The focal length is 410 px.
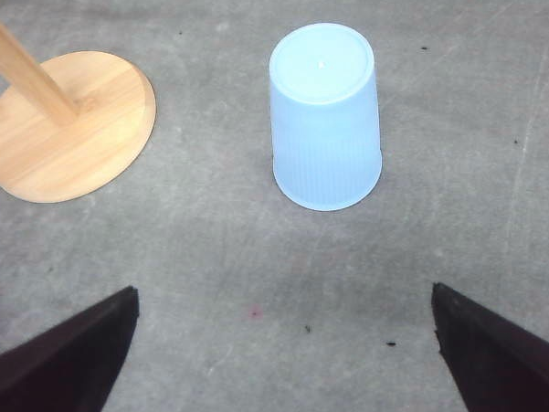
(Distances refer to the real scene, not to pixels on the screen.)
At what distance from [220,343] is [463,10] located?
347 millimetres

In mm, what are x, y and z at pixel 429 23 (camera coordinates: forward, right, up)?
(363, 138, 162)

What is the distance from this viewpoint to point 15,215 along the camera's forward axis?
13.31 inches

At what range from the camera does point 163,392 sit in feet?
0.880

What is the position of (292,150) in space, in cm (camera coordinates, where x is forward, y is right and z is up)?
(25.3, 1.1, 3.4)

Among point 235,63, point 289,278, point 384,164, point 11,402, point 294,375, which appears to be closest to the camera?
point 11,402

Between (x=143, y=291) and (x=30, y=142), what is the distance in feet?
0.550

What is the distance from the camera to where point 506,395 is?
0.261ft

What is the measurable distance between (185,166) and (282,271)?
11.9 centimetres

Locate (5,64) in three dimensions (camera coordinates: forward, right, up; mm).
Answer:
(292, -187, 99)

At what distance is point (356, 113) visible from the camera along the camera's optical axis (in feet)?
0.741

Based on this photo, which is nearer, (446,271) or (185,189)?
(446,271)

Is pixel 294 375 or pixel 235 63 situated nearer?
pixel 294 375

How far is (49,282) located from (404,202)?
0.871 ft

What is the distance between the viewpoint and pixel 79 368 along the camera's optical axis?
8.5cm

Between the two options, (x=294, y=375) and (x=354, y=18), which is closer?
(x=294, y=375)

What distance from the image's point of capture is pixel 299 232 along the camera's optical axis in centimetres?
30.0

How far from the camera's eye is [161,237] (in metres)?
0.313

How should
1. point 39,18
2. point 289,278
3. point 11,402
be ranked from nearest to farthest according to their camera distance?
point 11,402, point 289,278, point 39,18

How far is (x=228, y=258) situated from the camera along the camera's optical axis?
0.981ft

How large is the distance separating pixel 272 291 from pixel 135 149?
6.50 inches

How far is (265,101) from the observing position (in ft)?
1.155

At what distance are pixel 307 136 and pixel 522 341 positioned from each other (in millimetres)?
171
